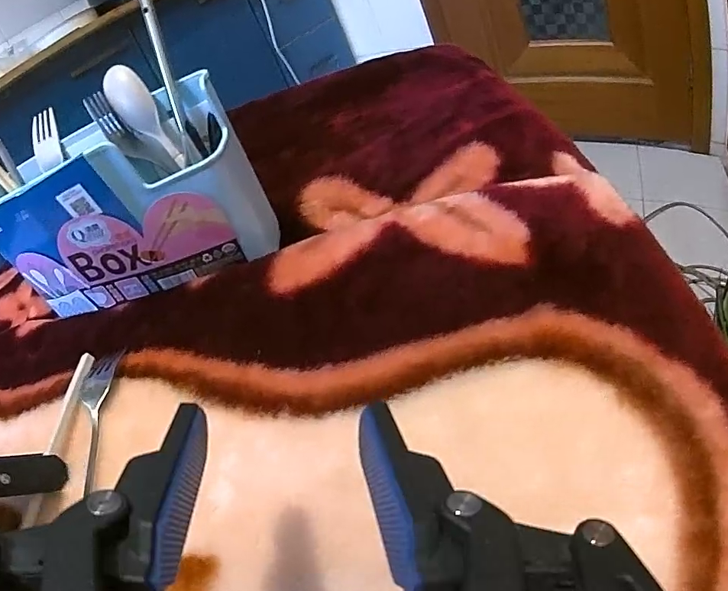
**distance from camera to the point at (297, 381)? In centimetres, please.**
about 19.7 centimetres

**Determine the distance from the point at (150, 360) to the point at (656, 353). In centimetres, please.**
about 24.2 centimetres

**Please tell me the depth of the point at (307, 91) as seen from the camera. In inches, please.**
about 19.2 inches

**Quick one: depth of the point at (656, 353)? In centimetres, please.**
about 15.3 centimetres

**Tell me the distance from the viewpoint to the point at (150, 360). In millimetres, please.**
about 234 millimetres

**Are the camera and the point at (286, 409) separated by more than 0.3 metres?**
no

